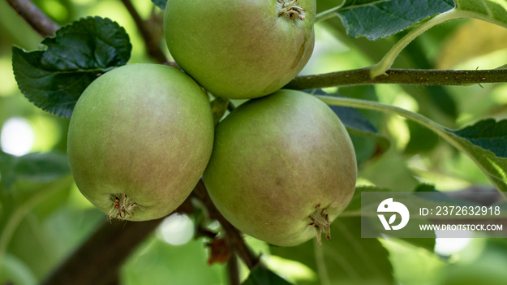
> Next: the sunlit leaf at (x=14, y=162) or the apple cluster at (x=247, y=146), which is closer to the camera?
apple cluster
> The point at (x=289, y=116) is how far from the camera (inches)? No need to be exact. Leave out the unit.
13
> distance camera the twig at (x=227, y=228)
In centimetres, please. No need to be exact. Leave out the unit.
37
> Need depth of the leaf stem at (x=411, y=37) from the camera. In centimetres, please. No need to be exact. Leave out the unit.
33
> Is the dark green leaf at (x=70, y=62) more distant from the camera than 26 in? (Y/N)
N.
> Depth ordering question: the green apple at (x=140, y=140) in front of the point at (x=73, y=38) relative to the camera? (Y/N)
Y.
